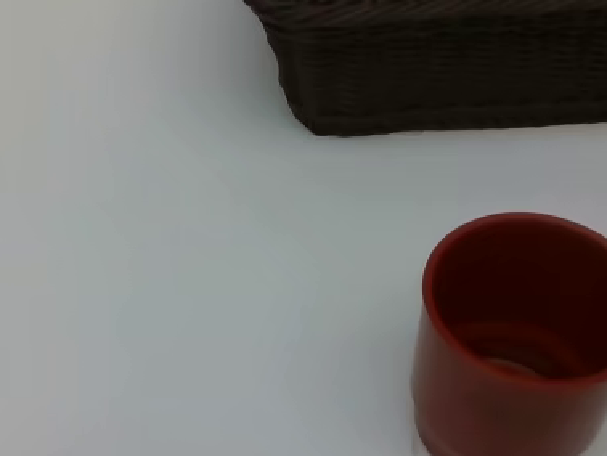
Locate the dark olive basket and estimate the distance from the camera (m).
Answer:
(509, 29), 0.506 m

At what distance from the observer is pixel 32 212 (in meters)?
0.51

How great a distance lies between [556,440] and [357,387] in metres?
0.10

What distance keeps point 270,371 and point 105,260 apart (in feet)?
0.35

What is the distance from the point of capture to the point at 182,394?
0.44 m

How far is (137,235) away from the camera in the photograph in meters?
0.51

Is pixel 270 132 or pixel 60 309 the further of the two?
pixel 270 132

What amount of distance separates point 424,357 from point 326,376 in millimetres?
76

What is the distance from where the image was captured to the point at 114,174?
1.756ft

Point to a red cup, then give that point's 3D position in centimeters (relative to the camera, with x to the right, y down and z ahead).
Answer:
(535,350), at (10.5, 5.6, 44.6)

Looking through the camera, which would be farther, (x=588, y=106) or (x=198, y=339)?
(x=588, y=106)

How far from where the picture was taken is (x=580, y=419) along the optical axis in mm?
371

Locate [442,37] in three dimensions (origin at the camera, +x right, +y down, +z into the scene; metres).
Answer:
(0.070, -0.096, 0.505)

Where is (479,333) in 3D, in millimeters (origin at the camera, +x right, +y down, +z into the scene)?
(80, 48, 447)

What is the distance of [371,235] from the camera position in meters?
0.52

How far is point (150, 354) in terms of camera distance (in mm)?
455

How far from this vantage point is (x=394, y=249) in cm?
50.9

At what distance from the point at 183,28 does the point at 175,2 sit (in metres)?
0.03
